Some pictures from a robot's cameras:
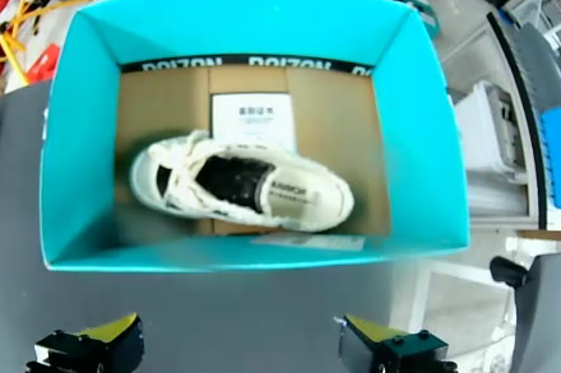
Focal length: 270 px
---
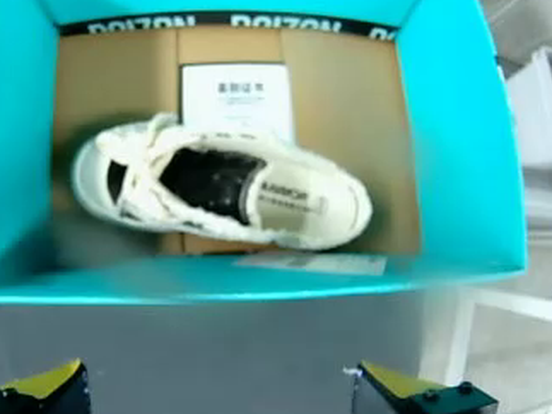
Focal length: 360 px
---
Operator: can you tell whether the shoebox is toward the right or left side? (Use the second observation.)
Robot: Left
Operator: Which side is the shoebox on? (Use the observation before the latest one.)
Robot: Left
